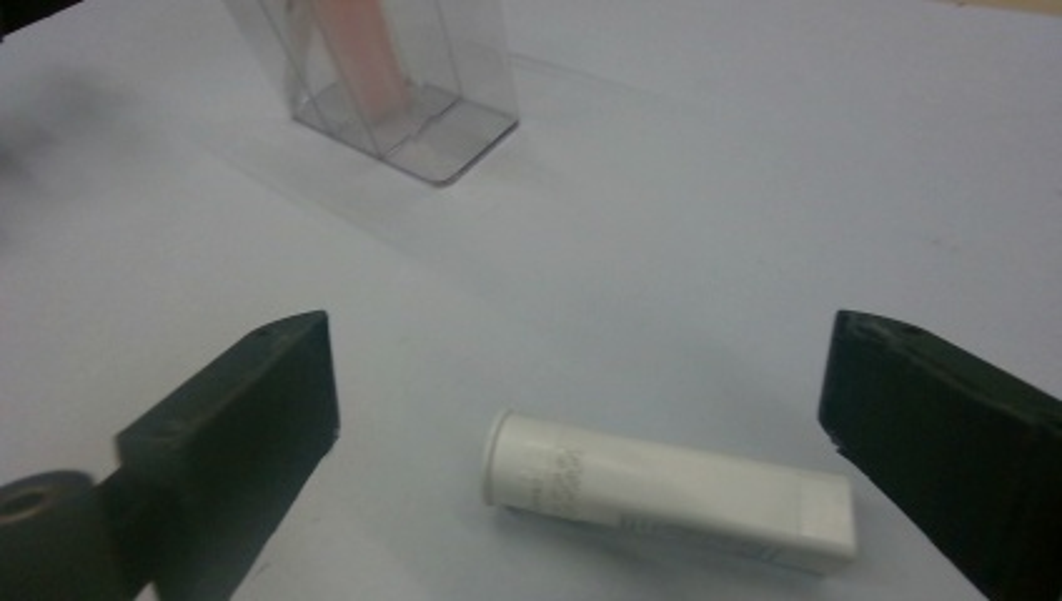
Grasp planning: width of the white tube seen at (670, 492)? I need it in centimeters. 1.9 cm
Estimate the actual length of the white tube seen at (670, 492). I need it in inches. 3.4 in
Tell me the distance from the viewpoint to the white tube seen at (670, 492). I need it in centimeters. 12.9 cm
